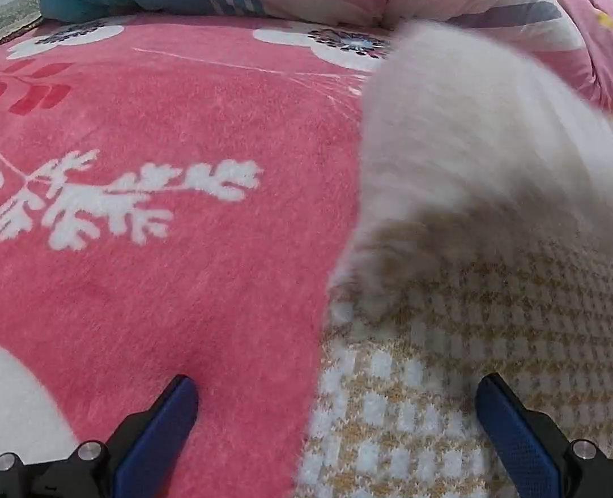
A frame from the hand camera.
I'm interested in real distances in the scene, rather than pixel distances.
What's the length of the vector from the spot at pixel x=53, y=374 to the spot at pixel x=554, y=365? Around 0.185m
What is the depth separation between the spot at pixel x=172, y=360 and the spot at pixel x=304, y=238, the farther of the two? Around 0.041m
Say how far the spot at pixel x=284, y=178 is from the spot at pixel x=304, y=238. Around 0.039m
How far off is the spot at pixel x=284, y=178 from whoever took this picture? Around 0.164m
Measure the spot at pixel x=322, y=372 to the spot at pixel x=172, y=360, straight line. Around 0.048m
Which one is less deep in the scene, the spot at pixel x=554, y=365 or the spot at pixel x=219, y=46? The spot at pixel x=554, y=365
